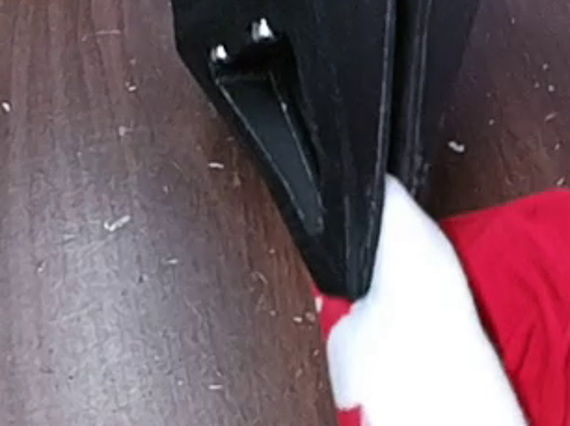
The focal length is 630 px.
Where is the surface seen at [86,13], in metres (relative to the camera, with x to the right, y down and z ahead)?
(-0.074, -0.072, 0.218)

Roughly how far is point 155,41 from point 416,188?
11.5 cm

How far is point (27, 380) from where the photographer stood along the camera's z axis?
15.8cm

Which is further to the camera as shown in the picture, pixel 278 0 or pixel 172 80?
pixel 172 80

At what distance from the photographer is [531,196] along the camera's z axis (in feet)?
0.55

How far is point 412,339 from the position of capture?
0.13 metres

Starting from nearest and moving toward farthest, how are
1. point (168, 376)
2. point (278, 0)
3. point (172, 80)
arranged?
point (278, 0), point (168, 376), point (172, 80)

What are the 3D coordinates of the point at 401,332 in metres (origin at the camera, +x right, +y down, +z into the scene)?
(0.024, 0.025, 0.128)

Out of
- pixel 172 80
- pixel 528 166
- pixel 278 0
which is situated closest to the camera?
pixel 278 0

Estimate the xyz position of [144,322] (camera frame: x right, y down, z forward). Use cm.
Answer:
(-3.7, 2.9, 16.4)

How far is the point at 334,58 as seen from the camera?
0.12 metres

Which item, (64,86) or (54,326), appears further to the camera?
(64,86)

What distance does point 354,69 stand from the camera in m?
0.12

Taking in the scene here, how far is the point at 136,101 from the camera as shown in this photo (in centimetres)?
19.8

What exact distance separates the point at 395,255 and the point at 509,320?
4.1 centimetres

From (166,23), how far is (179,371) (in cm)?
12.1

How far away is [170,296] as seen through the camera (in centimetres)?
16.7

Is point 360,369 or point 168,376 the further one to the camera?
point 168,376

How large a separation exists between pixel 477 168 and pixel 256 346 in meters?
0.08

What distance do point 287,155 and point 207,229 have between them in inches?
1.52

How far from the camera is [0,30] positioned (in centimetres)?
21.8

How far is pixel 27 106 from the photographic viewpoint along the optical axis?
200mm

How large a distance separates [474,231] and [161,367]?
8.9 centimetres
